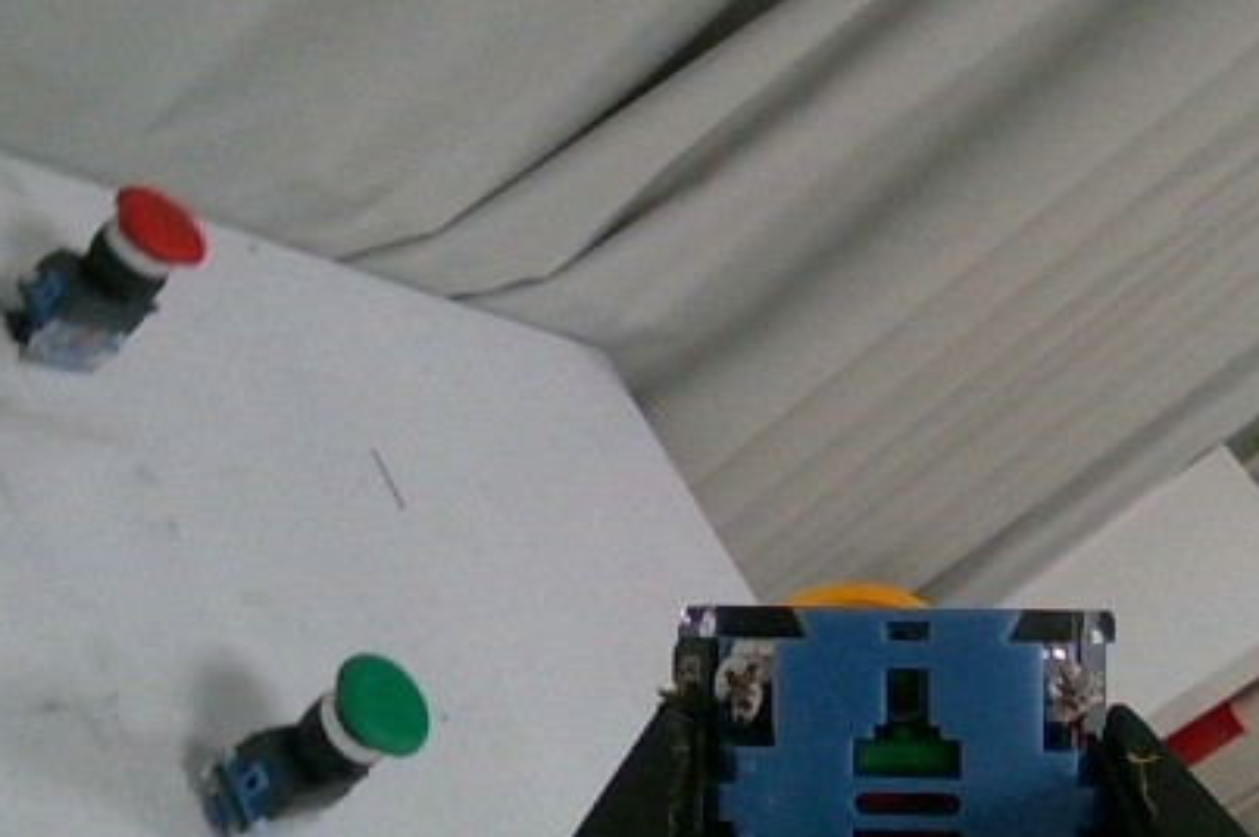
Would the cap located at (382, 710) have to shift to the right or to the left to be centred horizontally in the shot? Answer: Right.
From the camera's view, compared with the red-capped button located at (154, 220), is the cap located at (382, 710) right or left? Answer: Right.
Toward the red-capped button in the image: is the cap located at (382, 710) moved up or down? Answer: Up.
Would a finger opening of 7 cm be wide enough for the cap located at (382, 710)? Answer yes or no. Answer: Yes.
